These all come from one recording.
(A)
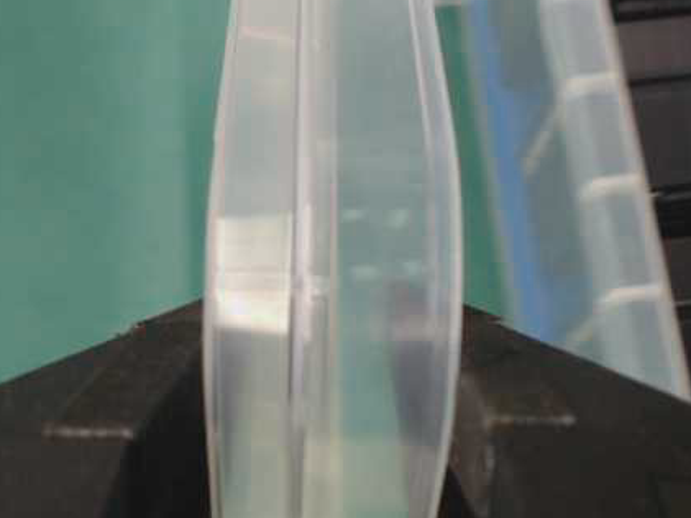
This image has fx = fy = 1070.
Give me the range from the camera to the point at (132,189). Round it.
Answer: 44cm
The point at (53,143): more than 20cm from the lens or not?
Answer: Yep
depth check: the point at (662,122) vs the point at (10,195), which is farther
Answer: The point at (10,195)
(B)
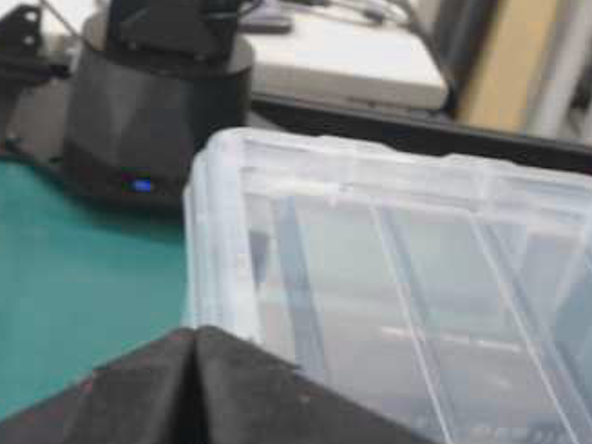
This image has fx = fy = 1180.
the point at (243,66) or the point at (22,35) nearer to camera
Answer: The point at (243,66)
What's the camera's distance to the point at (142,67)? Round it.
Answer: 68cm
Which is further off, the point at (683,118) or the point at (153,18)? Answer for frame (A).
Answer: The point at (153,18)
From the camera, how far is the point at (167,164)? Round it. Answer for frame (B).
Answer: 71cm
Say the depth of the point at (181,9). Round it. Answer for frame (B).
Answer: 66cm
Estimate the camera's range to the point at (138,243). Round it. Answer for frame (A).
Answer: 43cm
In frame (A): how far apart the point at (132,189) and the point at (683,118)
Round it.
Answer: 22cm
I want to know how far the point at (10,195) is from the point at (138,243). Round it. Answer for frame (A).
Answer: 6cm
